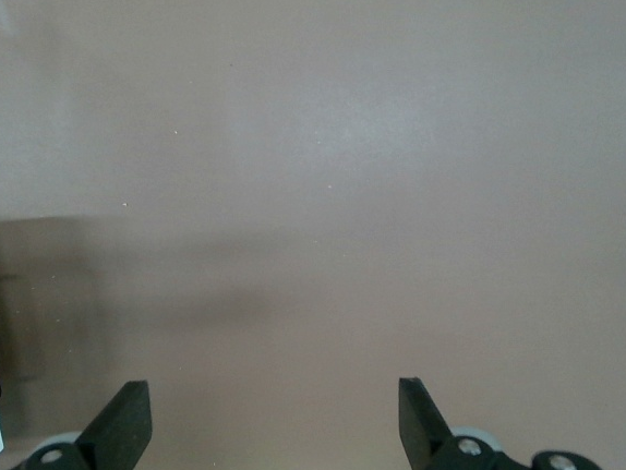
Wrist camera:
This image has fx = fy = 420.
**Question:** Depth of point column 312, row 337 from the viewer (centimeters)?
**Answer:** The depth is 68.1 cm.

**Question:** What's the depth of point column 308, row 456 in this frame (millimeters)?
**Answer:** 711 mm or so.

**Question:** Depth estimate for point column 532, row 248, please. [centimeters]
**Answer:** Estimated at 67.2 cm.

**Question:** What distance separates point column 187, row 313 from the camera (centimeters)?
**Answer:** 66.8 cm from the camera.

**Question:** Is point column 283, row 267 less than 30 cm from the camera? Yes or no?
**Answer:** No.

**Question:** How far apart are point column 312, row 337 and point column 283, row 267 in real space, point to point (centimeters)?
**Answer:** Straight line: 12.4 cm.

